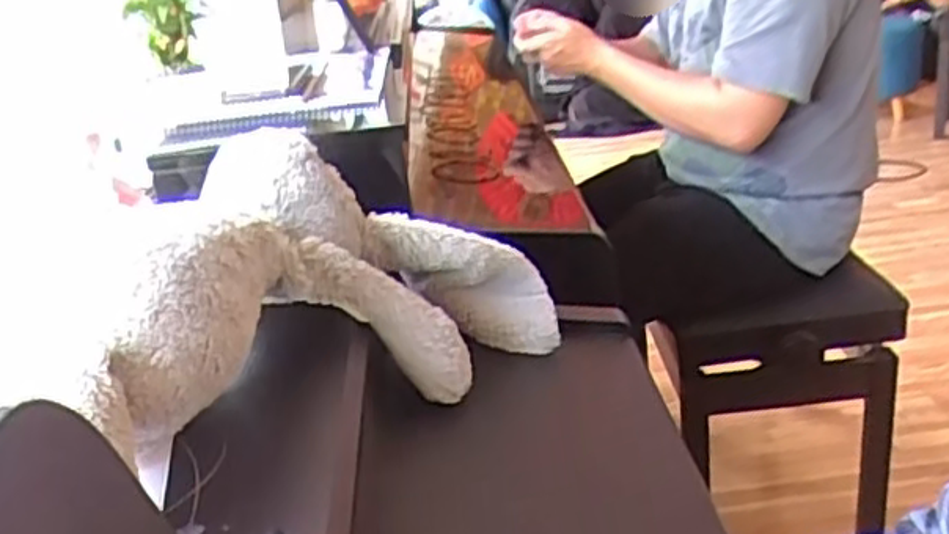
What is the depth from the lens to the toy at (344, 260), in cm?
56.5
